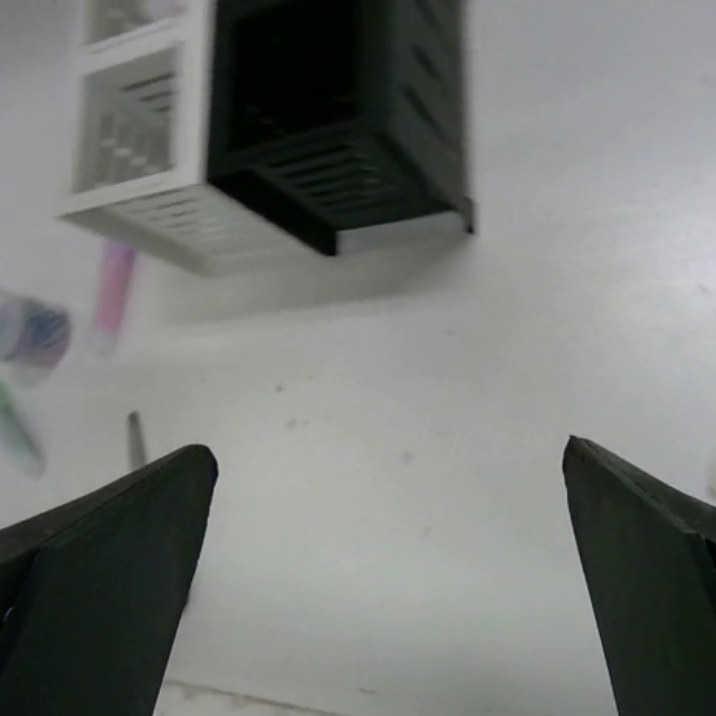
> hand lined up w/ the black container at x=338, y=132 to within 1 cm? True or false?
False.
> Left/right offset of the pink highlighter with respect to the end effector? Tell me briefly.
I'd say 23.2 cm left.
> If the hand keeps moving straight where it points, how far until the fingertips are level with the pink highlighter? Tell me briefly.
About 30.3 cm along the axis.
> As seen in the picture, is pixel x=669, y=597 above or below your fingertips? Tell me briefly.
In the picture, pixel x=669, y=597 is below the fingertips.
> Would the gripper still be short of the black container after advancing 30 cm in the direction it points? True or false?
False.
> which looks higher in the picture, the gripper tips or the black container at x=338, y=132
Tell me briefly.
In the picture, the black container at x=338, y=132 appears higher than the gripper tips.
